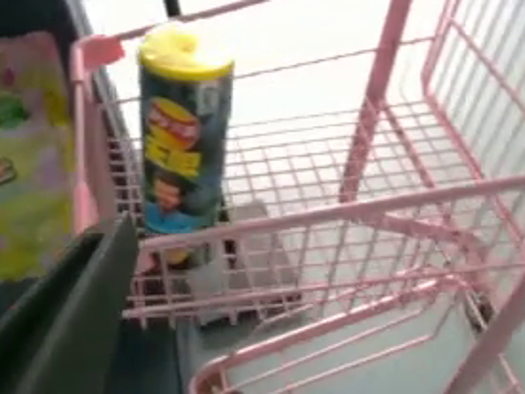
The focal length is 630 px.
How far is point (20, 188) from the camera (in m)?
0.62
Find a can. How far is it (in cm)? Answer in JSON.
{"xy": [186, 71], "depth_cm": 42.3}
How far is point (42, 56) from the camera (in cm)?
67.0
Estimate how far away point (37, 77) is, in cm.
67.2
